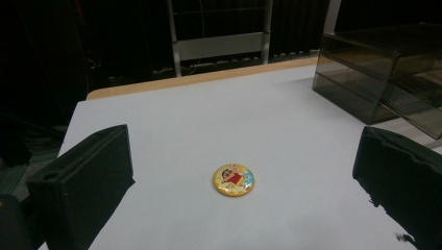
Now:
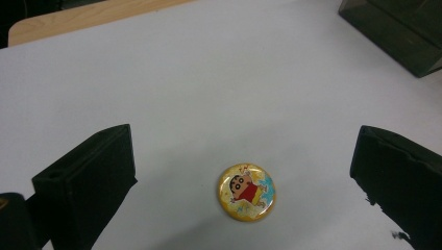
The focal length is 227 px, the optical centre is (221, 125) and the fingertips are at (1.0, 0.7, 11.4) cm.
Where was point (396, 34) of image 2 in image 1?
[349, 98]
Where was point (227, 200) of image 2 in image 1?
[219, 182]
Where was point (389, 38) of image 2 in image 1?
[346, 101]
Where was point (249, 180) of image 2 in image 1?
[235, 172]
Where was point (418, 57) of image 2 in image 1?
[366, 112]
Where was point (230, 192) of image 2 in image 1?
[222, 177]
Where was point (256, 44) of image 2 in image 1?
[253, 104]
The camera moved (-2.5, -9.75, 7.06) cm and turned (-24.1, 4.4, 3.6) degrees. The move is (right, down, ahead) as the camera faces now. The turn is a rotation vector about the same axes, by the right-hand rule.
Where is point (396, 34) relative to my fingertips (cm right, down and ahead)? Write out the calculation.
Match in image 1: (349, 98)
Lens distortion: small
Corrected for the turn = (349, 98) rotated by (24.1, -4.4, -3.6) degrees = (340, -16)
Disparity in x = 340 - 396 = -56 px
Pixels from centre = 340 - 221 = 119 px
Depth = (focal length * move right - pixels from centre * move ahead) / disparity = (227 * (-2.5) - 119 * 7.06) / (-56) = (-567.5 - 840.14) / (-56) = -1407.64 / (-56) = 25.1 cm
Right of the camera ≈ 19.6 cm
Down from the camera ≈ -10.2 cm
Offset = (right, down, depth) - fingertips = (19.6, -10.2, 25.1) - (1.0, 0.7, 11.4) = (18.6, -10.9, 13.7) cm
Between the fingers? no
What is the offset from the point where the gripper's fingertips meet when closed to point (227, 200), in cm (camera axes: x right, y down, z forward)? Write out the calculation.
Match in image 1: (219, 182)
Lens distortion: small
Corrected for the turn = (219, 182) rotated by (24.1, -4.4, -3.6) degrees = (202, 86)
Disparity in y = 86 - 200 = -114 px
Pixels from centre = 86 - 125 = -39 px
Depth = (focal length * move down - pixels from centre * move ahead) / disparity = (227 * (-9.75) - (-39) * 7.06) / (-114) = (-2213.25 - (-275.34)) / (-114) = -1937.91 / (-114) = 17.0 cm
Right of the camera = (x - centre x) * depth / focal length = (227 - 221) * 17.0 / 227 = 0.4 cm
Down from the camera = (y - centre y) * depth / focal length = (200 - 125) * 17.0 / 227 = 5.6 cm
Offset = (right, down, depth) - fingertips = (0.4, 5.6, 17.0) - (1.0, 0.7, 11.4) = (-0.6, 4.9, 5.6) cm
Between the fingers? no
